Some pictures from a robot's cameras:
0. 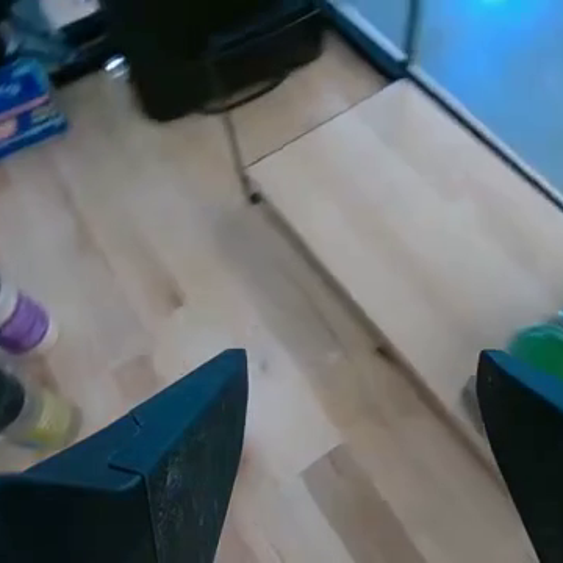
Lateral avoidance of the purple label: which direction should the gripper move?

right

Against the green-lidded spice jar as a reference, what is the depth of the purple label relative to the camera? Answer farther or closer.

farther

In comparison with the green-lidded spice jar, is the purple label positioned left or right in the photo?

left

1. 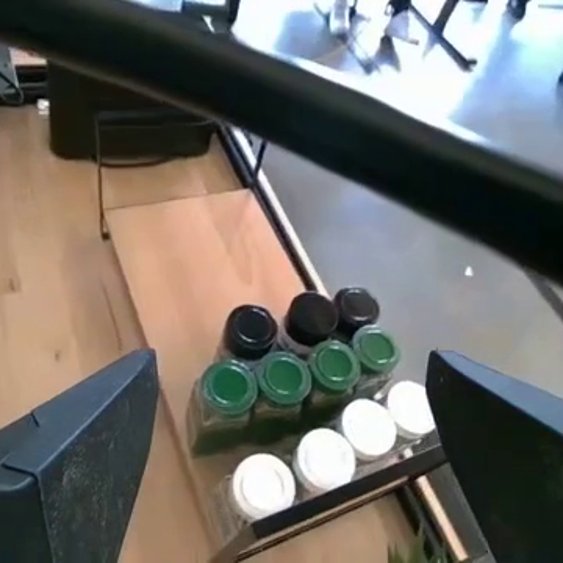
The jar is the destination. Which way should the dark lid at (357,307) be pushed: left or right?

left

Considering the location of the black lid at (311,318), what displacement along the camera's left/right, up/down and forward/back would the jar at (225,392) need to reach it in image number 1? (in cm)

right: 7.2 / up: 5.2 / forward: 5.1

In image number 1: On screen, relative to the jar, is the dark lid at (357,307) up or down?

up

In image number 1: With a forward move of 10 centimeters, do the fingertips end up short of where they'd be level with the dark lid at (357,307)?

yes

